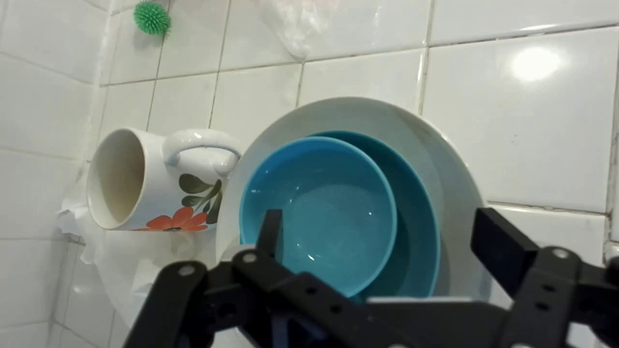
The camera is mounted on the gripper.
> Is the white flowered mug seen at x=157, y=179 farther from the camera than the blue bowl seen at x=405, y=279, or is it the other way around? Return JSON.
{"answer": "white flowered mug"}
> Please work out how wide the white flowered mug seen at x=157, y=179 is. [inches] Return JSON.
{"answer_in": 3}
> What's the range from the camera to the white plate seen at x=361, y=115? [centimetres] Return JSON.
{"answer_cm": 25}
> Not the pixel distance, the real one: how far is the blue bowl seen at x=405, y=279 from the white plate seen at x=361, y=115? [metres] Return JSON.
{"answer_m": 0.11}
